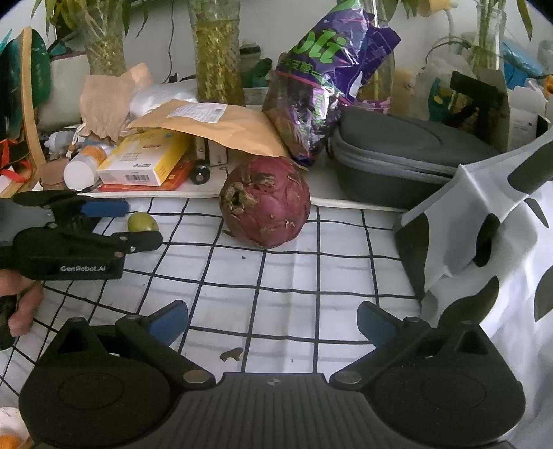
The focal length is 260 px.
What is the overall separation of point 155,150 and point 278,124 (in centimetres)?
15.9

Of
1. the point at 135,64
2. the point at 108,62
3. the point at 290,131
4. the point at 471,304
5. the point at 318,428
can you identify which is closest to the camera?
the point at 318,428

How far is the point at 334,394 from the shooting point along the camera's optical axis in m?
0.050

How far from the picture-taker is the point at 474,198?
14.9 centimetres

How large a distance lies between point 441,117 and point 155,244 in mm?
412

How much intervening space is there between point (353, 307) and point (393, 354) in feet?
0.393

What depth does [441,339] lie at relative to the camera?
0.070 metres

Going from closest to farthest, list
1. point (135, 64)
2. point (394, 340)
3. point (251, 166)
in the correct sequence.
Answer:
point (394, 340), point (251, 166), point (135, 64)

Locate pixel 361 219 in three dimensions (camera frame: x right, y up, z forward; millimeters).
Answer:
(86, 21, 247)

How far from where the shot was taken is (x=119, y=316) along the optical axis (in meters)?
0.178

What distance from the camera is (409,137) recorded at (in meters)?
0.210

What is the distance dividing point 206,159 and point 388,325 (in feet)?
0.956

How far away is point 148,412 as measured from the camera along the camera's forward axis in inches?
1.58

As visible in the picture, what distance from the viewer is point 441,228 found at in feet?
0.590

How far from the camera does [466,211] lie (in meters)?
0.157

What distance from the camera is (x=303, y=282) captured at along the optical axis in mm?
198

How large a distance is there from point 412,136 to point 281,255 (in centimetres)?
17.2

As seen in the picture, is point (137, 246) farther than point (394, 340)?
Yes

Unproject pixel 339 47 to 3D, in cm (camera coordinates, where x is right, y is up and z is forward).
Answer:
(7.1, 20.7, 21.5)

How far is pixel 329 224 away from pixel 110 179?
284mm

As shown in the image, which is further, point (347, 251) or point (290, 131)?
point (290, 131)

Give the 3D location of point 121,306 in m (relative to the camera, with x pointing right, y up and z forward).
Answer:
(-0.127, -0.055, 0.184)

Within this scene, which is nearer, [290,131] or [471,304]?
[471,304]
